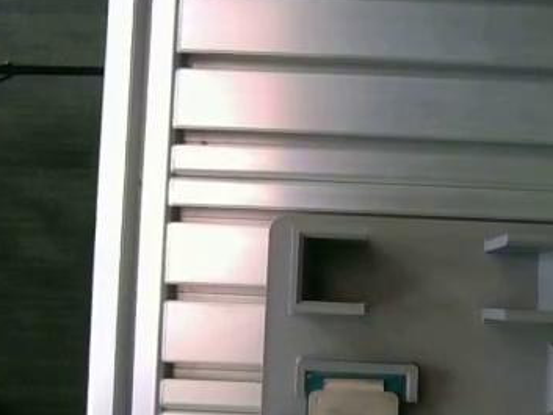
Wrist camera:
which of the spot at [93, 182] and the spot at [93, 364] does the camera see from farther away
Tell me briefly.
The spot at [93, 182], by depth.
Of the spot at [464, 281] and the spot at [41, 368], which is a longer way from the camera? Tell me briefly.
the spot at [41, 368]
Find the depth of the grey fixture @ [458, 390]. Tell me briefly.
About 29.1 cm.
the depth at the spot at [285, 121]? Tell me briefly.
Around 32.4 cm.
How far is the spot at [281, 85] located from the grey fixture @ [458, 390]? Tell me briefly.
I'd say 17.7 cm.
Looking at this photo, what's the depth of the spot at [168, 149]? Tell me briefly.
The spot at [168, 149] sits about 32.9 cm away.
